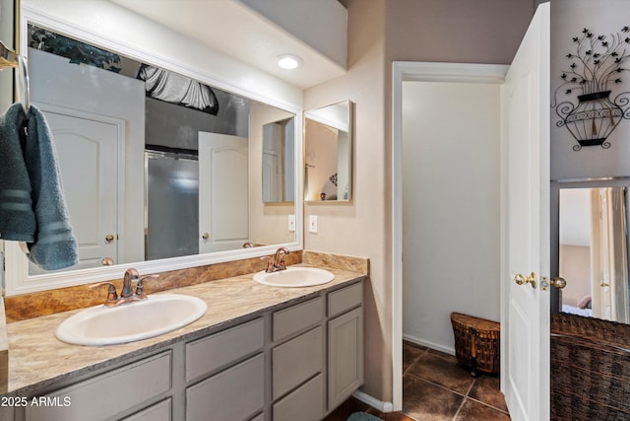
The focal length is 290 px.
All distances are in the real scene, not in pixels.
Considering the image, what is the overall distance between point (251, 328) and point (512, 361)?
1.55 meters

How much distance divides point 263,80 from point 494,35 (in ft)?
4.85

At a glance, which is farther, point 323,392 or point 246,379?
point 323,392

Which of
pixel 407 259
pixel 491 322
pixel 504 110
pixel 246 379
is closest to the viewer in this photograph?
pixel 246 379

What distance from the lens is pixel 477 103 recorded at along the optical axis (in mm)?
2357

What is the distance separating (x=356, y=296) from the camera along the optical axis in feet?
5.90

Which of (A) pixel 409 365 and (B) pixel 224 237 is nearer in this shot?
(B) pixel 224 237

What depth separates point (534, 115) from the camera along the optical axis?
1.28 meters

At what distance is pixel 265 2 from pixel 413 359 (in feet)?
8.73

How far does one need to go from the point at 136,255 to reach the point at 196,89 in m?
0.95

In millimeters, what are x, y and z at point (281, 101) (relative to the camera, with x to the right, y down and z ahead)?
(-245, -787, 2088)

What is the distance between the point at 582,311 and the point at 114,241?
2.57 m

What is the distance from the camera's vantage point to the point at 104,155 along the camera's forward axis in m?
1.28

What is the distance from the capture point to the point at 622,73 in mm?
1638

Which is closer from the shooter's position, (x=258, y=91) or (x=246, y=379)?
(x=246, y=379)

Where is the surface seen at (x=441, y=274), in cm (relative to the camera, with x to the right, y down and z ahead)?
(110, 56, 252)

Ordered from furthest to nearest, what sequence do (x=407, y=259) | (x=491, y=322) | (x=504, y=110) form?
(x=407, y=259) → (x=491, y=322) → (x=504, y=110)

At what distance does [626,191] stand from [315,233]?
6.01 feet

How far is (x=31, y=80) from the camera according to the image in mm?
1101

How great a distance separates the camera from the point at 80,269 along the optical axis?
1.21m

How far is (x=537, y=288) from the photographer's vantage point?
3.96ft

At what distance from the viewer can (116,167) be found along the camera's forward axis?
132 centimetres

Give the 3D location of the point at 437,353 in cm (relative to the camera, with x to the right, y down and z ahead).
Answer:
(105, 122, 248)
